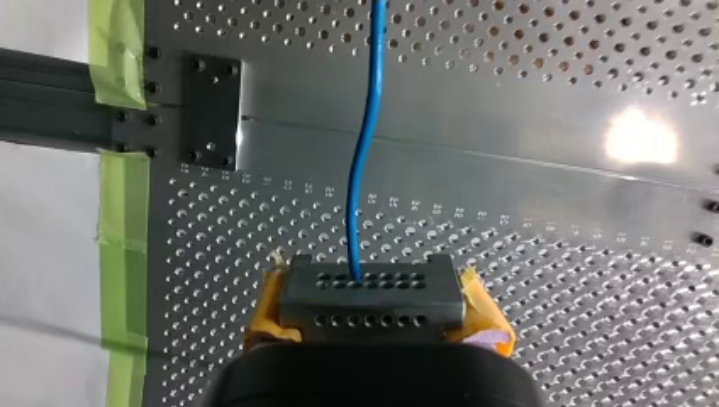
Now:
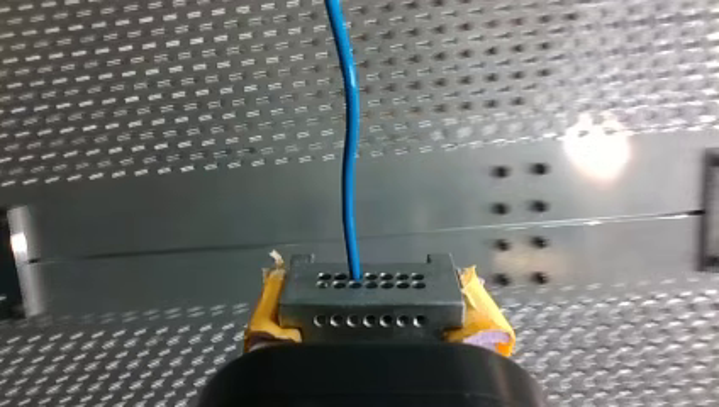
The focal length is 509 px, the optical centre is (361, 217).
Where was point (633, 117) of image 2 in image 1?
out of view
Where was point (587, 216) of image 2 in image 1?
out of view
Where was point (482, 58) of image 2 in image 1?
out of view
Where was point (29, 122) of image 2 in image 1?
out of view
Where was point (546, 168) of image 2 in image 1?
out of view
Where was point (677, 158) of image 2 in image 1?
out of view
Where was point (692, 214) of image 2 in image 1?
out of view
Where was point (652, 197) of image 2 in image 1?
out of view
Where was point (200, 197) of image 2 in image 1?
[430, 92]
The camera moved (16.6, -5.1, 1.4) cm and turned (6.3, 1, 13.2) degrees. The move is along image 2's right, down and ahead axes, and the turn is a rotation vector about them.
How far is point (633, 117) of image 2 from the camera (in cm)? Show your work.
Match in image 1: out of view, so can't triangulate
Depth by eye ≈ 40.0 cm
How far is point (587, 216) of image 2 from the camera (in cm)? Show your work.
Match in image 1: out of view, so can't triangulate
Depth by eye ≈ 41.5 cm
